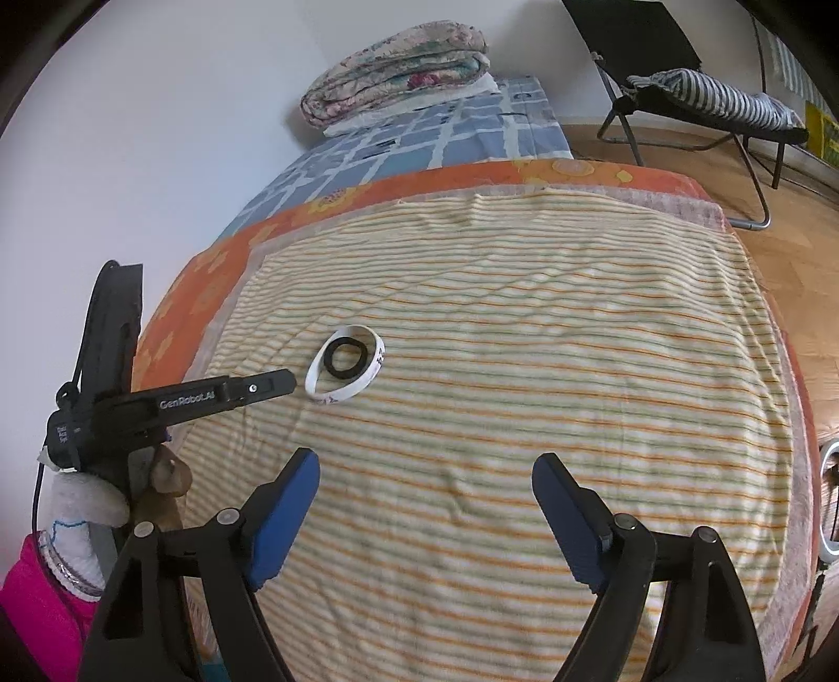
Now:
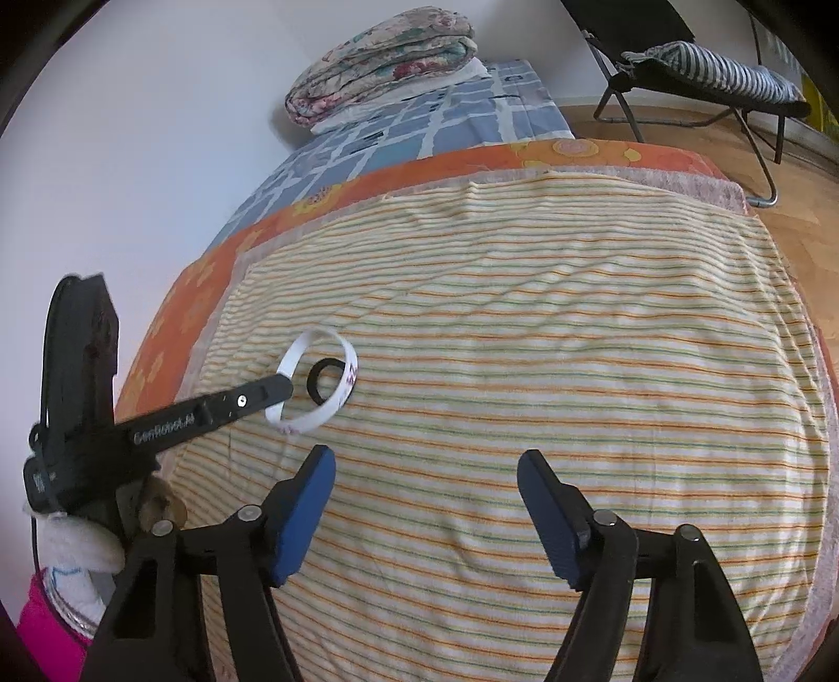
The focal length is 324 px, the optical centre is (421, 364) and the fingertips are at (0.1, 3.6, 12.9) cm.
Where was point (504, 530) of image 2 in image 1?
[494, 478]
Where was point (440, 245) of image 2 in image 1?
[446, 247]
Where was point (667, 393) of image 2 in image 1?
[635, 373]
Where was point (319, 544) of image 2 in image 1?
[329, 496]
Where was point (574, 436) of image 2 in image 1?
[554, 403]
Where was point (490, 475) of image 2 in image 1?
[482, 431]
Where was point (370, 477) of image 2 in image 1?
[378, 435]
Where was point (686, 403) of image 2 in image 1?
[651, 382]
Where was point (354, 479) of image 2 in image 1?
[363, 437]
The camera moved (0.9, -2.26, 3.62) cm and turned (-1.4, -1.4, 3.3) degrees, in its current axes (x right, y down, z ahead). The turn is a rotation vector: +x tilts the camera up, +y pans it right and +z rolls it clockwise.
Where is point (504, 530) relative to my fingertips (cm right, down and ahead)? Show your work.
Same point in image 1: (494, 478)
Lens distortion: too large to triangulate
Depth by eye ≈ 14.0 cm
Right of the camera ≈ 4.1 cm
Down from the camera ≈ 8.1 cm
From the fingertips = (right, down, depth) - fingertips = (4.1, 8.1, 14.0) - (0.1, 3.6, 12.9) = (4.0, 4.5, 1.1) cm
Would closing now pinch that exact spot? no
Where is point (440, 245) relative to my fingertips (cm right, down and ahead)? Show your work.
Same point in image 1: (446, 247)
Lens distortion: small
With the camera's turn undone = (446, 247) rotated by (1.4, 1.4, -3.3) degrees = (447, 236)
Parallax in y = 236 - 245 = -9 px, too small to triangulate
Depth by eye ≈ 25.8 cm
Right of the camera ≈ 1.5 cm
Down from the camera ≈ -10.0 cm
From the fingertips = (right, down, depth) - fingertips = (1.5, -10.0, 25.8) - (0.1, 3.6, 12.9) = (1.4, -13.6, 12.9) cm
Would closing now pinch that exact spot? no
